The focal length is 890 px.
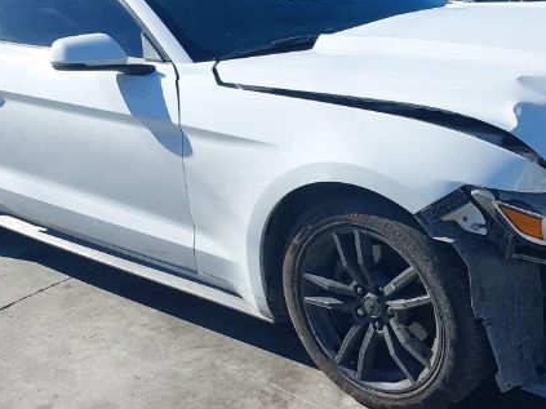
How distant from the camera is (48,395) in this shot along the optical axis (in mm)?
3648

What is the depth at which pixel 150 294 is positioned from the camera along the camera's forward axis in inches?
175

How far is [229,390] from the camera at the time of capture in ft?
11.5

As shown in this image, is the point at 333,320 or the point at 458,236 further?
the point at 333,320

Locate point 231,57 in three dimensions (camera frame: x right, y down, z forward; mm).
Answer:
(-161, -578, 3515)

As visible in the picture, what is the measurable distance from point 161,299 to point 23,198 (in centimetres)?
82

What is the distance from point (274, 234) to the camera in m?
3.26

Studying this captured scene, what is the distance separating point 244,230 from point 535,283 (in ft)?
3.60

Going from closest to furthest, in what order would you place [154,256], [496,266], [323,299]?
[496,266], [323,299], [154,256]

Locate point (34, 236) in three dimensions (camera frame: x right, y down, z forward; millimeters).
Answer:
(-1158, 155, 4471)

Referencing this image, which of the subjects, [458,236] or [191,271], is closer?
[458,236]

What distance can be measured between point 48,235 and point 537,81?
2596 mm

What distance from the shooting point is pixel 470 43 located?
123 inches

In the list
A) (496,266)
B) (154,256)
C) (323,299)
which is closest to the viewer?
(496,266)

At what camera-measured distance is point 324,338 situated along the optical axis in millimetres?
3245

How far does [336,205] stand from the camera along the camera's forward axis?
2.99m

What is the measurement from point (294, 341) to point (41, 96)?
1552 millimetres

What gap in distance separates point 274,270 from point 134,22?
1.21 meters

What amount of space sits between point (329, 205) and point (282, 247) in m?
0.36

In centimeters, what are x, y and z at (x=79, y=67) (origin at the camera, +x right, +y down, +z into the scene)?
(-80, -57, 377)

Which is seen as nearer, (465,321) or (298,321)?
(465,321)

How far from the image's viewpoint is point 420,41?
3201mm

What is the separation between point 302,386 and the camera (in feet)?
11.4
